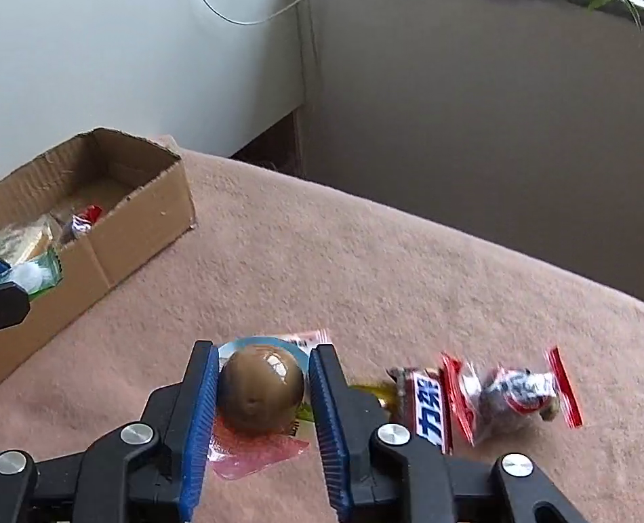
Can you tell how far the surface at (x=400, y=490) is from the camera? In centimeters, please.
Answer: 6.7
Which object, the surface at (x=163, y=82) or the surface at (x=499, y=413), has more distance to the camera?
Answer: surface at (x=163, y=82)
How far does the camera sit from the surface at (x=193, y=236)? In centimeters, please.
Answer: 34.0
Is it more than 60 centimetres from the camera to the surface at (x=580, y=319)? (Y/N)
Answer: N
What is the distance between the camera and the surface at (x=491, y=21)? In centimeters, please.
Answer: 54.4
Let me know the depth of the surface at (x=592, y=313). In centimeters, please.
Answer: 26.7
